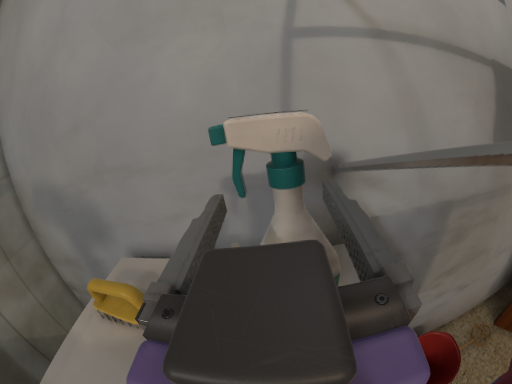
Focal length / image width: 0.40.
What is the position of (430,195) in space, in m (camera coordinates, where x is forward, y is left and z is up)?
(0.362, -0.406, -0.008)

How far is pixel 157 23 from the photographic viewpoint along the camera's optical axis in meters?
0.259

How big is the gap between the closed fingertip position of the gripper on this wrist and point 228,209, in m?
0.249

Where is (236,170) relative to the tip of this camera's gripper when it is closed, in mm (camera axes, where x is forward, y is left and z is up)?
(5, 31, 22)

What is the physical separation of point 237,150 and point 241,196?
0.042 metres

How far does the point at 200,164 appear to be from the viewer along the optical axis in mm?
370

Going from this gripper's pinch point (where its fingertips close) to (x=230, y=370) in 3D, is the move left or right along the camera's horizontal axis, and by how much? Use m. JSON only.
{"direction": "left", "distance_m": 0.018}

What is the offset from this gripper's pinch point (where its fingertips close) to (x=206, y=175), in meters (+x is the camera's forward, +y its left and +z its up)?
(0.210, 0.107, 0.035)

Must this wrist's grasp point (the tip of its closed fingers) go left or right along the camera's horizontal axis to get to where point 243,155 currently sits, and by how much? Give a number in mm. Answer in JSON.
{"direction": "left", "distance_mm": 25}

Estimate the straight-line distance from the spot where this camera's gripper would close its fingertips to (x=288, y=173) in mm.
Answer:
23

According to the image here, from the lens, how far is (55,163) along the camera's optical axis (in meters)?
0.389

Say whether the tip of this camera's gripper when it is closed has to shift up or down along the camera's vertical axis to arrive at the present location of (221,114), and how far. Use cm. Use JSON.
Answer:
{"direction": "up", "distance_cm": 13.5}

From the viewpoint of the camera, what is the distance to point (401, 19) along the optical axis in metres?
0.221

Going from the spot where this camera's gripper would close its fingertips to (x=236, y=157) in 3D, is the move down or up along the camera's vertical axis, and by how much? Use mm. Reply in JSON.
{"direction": "up", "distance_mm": 32}

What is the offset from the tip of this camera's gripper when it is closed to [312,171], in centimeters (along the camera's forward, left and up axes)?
(19.4, -8.8, 4.1)

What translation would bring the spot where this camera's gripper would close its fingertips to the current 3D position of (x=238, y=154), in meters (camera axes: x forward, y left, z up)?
(0.000, 0.029, 0.035)

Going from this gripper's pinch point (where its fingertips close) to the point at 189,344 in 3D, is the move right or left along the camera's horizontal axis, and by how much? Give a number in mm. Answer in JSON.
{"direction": "left", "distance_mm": 25}

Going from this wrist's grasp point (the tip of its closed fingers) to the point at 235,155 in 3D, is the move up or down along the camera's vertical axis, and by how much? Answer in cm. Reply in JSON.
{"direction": "up", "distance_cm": 3.4}
